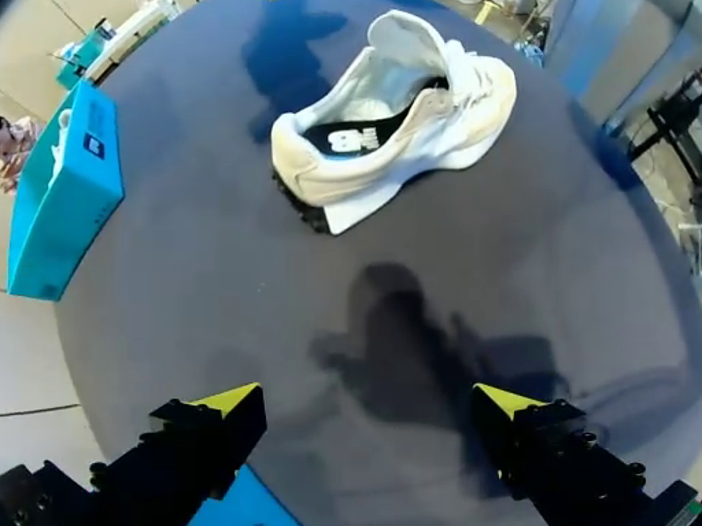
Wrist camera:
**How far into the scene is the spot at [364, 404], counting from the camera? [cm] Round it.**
Estimated at 25 centimetres.

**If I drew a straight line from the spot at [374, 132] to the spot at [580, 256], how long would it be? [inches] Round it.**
That's roughly 10 inches.

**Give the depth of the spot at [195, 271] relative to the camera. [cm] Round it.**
I'd say 31 centimetres.

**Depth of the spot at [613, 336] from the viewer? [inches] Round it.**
Somewhere near 9 inches.

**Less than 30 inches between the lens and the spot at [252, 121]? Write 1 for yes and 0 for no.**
1

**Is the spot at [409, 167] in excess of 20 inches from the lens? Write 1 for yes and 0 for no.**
0

